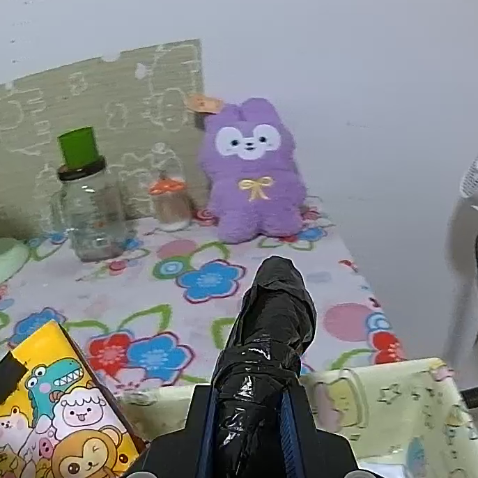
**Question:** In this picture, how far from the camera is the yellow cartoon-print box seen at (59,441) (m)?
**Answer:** 0.122 m

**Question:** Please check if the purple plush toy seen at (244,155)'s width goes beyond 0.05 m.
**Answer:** Yes

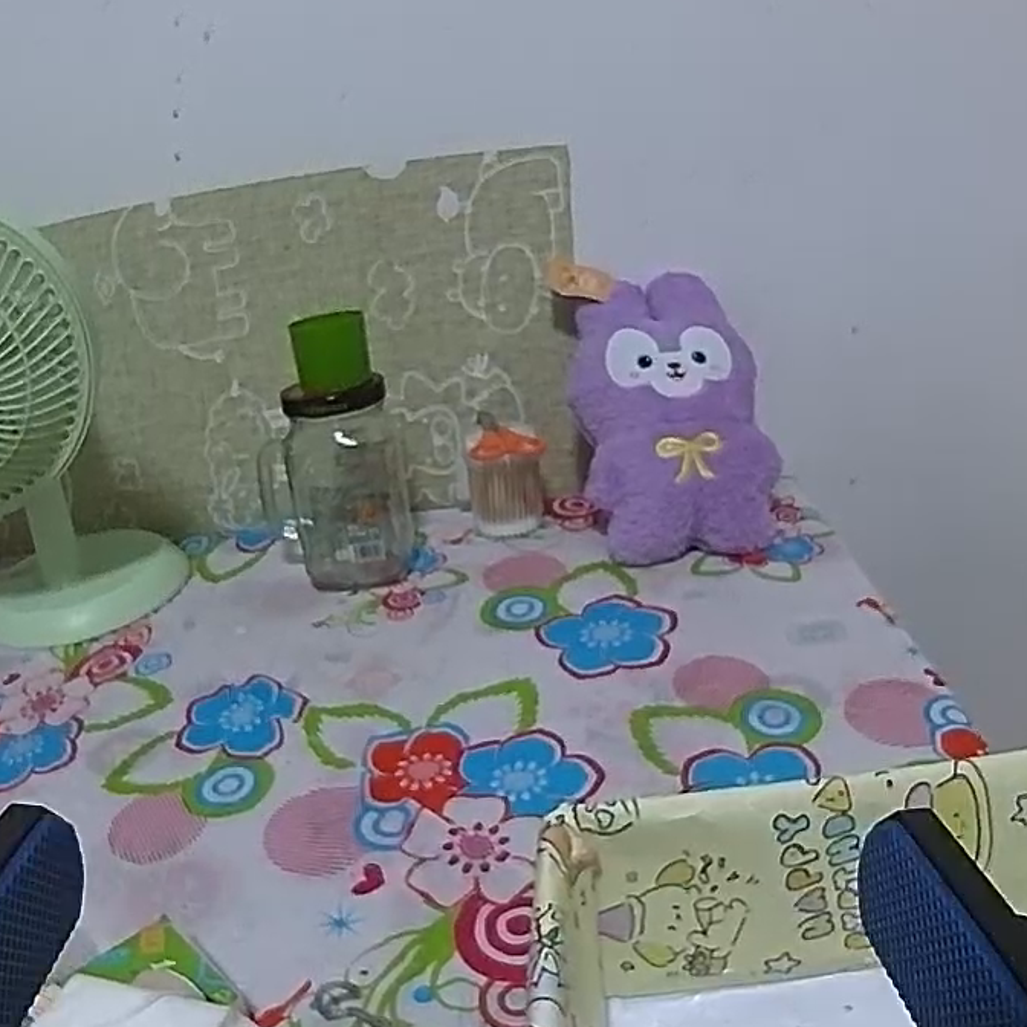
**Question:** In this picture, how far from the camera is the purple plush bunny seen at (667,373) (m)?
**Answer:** 0.632 m

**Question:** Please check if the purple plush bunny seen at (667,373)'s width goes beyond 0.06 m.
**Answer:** Yes

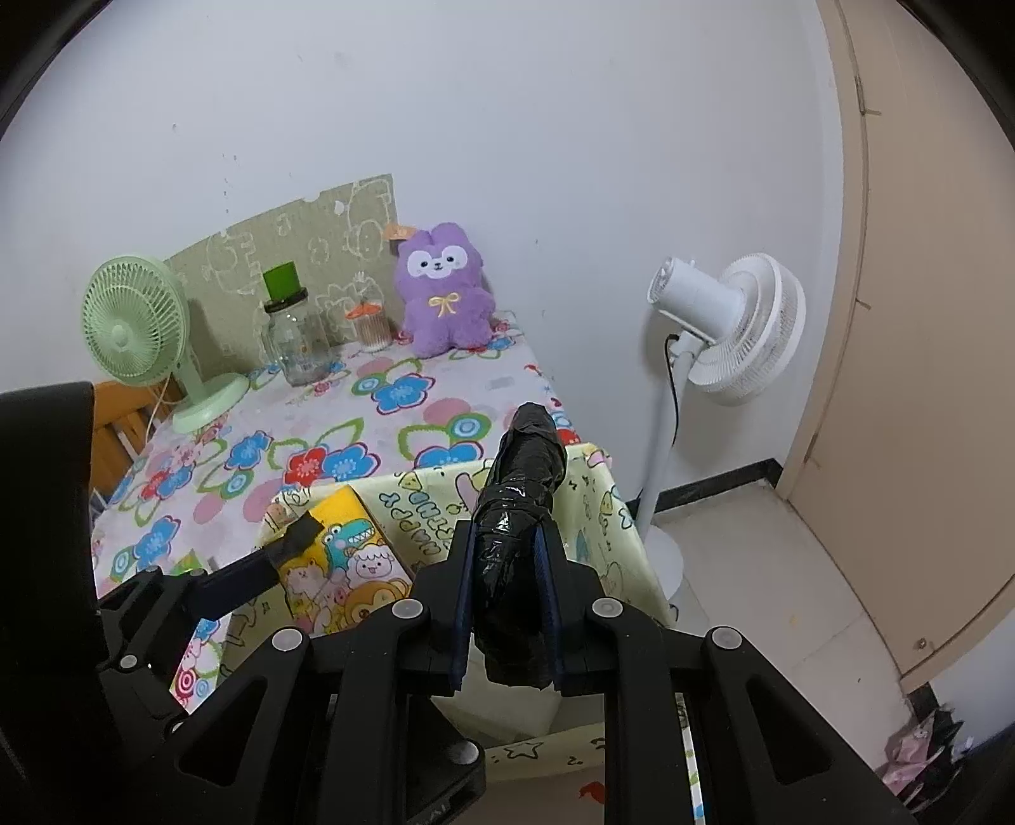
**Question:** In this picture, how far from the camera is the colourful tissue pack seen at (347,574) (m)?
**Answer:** 0.133 m

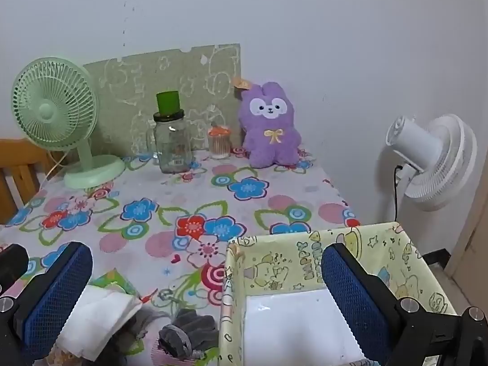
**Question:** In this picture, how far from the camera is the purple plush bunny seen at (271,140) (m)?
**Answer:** 0.609 m

